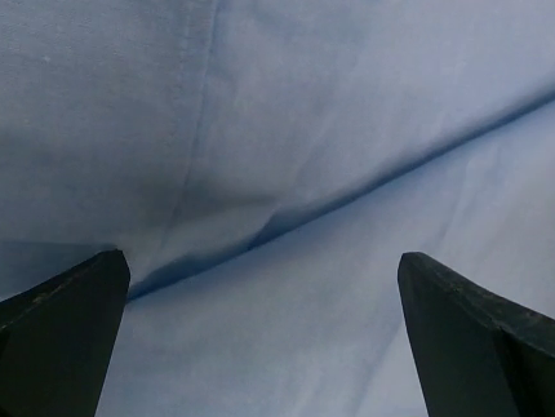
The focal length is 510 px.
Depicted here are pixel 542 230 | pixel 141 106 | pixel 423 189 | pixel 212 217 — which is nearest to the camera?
pixel 141 106

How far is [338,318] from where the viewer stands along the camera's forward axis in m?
0.199

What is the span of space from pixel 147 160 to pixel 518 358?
106 millimetres

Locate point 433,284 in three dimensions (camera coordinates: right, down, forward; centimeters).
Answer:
(3.6, 1.8, 11.7)

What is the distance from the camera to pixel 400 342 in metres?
0.221

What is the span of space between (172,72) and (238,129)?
0.086 feet

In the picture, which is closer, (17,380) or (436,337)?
(17,380)

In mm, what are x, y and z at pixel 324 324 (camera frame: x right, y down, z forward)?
(18, 45, 196)

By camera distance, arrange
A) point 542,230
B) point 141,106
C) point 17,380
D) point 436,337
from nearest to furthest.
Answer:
1. point 17,380
2. point 436,337
3. point 141,106
4. point 542,230

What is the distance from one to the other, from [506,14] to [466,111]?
3.6cm

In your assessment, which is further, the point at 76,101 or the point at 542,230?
the point at 542,230

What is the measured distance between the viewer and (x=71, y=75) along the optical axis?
12.7 cm

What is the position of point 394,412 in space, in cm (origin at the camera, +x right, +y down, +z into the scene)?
(5.8, 10.1, 24.9)

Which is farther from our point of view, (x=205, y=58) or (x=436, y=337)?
(x=205, y=58)

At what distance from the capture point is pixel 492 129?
7.93 inches

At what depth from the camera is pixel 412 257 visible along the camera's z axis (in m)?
0.138

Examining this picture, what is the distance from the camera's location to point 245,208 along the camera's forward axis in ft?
0.542

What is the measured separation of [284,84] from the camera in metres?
0.152

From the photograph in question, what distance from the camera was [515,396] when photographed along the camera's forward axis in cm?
7.7

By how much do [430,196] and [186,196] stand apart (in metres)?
0.096

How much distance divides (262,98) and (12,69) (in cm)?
6.6

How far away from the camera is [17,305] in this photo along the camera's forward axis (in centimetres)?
10.1

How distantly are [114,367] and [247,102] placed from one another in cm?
9.5
